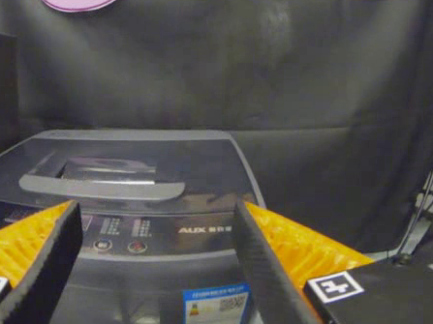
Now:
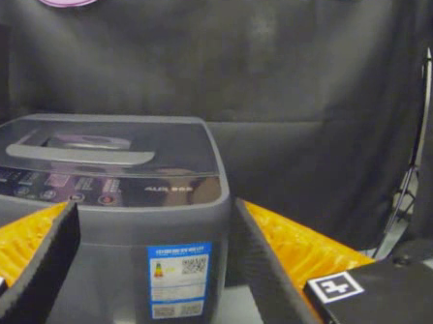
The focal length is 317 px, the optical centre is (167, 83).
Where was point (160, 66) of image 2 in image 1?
[180, 73]
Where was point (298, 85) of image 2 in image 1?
[326, 90]
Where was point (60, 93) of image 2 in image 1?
[75, 103]
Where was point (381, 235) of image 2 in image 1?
[402, 236]
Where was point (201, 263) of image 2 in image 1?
[239, 301]
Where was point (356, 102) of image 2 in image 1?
[384, 105]
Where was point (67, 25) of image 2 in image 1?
[79, 31]
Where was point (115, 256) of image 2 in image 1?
[147, 299]
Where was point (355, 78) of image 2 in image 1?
[382, 81]
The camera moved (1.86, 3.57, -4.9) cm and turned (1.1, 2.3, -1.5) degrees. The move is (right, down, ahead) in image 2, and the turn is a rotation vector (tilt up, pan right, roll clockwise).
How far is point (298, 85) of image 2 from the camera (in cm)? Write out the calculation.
Same point in image 1: (326, 90)
Lens distortion: too large to triangulate
Depth by eye ≈ 74.9 cm
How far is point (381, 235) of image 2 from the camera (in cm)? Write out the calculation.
Same point in image 1: (402, 236)
Lens distortion: too large to triangulate
Depth by eye ≈ 85.6 cm
